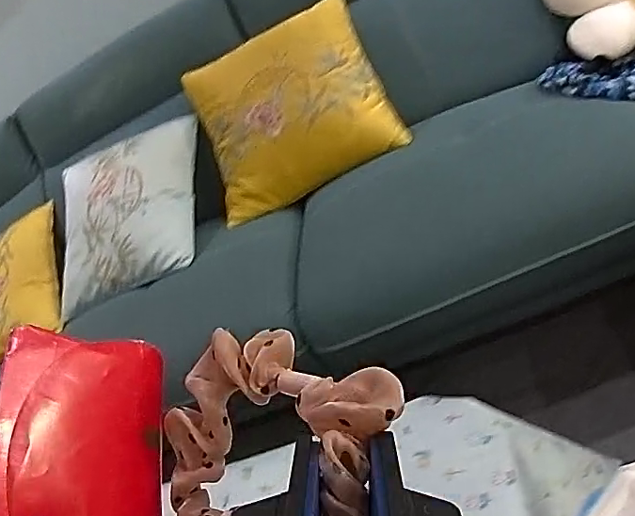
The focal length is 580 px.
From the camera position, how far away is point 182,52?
1.414 metres

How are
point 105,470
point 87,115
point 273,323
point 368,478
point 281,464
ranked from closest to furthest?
point 368,478 < point 105,470 < point 281,464 < point 273,323 < point 87,115

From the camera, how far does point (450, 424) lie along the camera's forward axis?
51.4 cm

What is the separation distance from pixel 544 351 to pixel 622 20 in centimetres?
74.3

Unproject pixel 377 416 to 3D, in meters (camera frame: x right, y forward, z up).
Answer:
(0.012, 0.116, -0.032)

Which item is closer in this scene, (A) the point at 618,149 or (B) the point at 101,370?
(B) the point at 101,370

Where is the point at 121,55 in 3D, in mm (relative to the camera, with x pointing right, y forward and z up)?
(-525, 1446, 551)

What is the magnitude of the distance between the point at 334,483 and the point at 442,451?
419mm

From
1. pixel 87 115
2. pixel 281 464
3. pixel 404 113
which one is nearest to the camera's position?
pixel 281 464

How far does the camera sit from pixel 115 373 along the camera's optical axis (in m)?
0.159

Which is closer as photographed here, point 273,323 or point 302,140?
point 273,323

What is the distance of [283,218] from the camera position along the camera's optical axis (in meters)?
1.222

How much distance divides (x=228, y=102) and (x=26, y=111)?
0.709m

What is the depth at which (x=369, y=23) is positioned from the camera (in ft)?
4.242

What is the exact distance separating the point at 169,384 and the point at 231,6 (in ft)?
3.124

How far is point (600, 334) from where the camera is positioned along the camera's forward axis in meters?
1.064

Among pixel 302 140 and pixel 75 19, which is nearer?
pixel 302 140

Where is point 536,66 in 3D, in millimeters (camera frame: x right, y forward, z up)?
(485, 1204, 440)

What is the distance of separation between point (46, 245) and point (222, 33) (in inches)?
28.53

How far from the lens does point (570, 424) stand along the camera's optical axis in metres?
0.940

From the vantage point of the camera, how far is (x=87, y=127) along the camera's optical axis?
150.8 cm

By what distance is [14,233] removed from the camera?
1491 mm

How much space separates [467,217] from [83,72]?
3.802 ft
